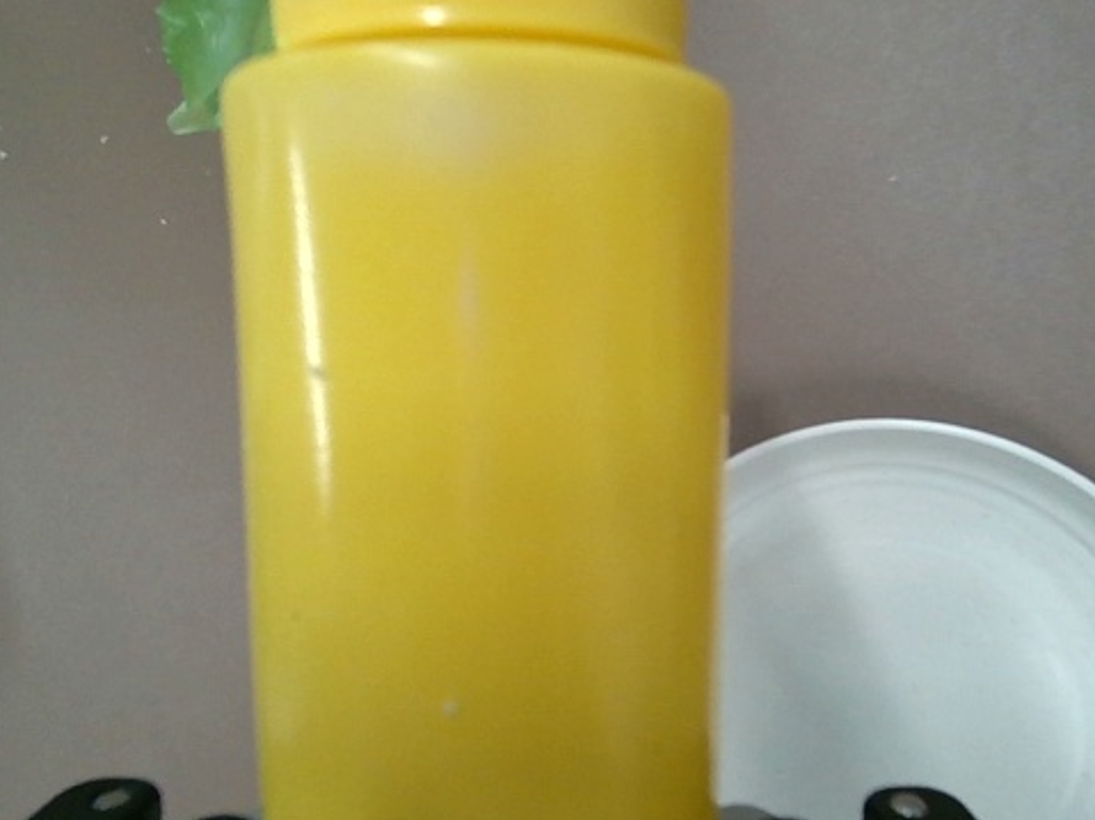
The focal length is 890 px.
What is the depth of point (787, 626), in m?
0.30
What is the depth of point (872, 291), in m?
0.30
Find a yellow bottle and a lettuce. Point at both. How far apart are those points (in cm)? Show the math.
Yellow bottle: at (476, 149), depth ≈ 7.0 cm
Lettuce: at (216, 1), depth ≈ 36.4 cm
Difference in the image plane ≈ 21.6 cm
Depth difference = 36.4 - 7.0 = 29.4 cm
Total distance = sqrt(difference in the image plane^2 + depth difference^2) = sqrt(21.6^2 + 29.4^2) = 36.5 cm
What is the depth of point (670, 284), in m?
0.08
